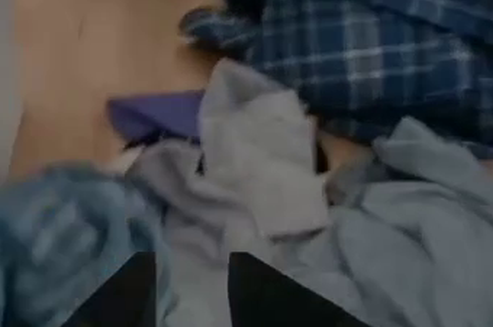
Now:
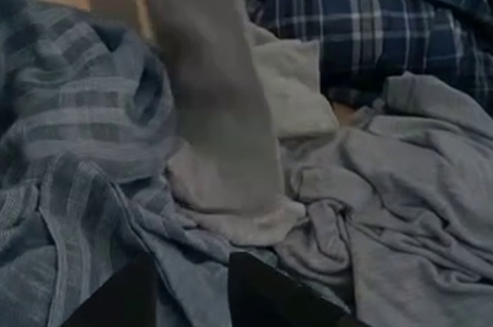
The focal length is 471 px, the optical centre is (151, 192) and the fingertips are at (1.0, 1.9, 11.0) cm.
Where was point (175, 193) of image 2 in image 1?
out of view
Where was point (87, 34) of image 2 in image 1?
[75, 218]
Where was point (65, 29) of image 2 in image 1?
[52, 216]
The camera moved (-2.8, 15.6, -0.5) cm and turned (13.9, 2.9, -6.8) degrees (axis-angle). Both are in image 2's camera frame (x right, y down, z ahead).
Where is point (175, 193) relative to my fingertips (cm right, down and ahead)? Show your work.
Same point in image 1: out of view, so can't triangulate
Depth ≈ 27.1 cm
Right of the camera = (x − centre x) × depth ÷ focal length = (175 − 151) × 27.1 ÷ 471 = 1.4 cm
Down from the camera = (y − centre y) × depth ÷ focal length = (193 − 192) × 27.1 ÷ 471 = 0.1 cm
From the fingertips = (right, down, depth) − fingertips = (1.4, 0.1, 27.1) − (1.0, 1.9, 11.0) = (0.4, -1.8, 16.1) cm
If I closed now, would that point be between the fingertips? no
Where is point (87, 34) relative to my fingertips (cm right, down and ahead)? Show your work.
Same point in image 1: (75, 218)
Lens distortion: small
With the camera's turn undone = (75, 218) rotated by (-13.9, -2.9, 6.8) degrees = (37, 326)
Shift in y = 326 − 34 = 292 px
Pixels from centre = 326 − 192 = 134 px
Depth = (focal length × move down − pixels from centre × move ahead) ÷ shift = (471 × 15.6 − 134 × (-0.5)) ÷ 292 = (7347.6 − (-67)) ÷ 292 = 7414.6 ÷ 292 = 25.4 cm
Right of the camera = (x − centre x) × depth ÷ focal length = (87 − 151) × 25.4 ÷ 471 = -3.5 cm
Down from the camera = (y − centre y) × depth ÷ focal length = (34 − 192) × 25.4 ÷ 471 = -8.5 cm
From the fingertips = (right, down, depth) − fingertips = (-3.5, -8.5, 25.4) − (1.0, 1.9, 11.0) = (-4.5, -10.4, 14.4) cm
If I closed now, would that point be between the fingertips? no
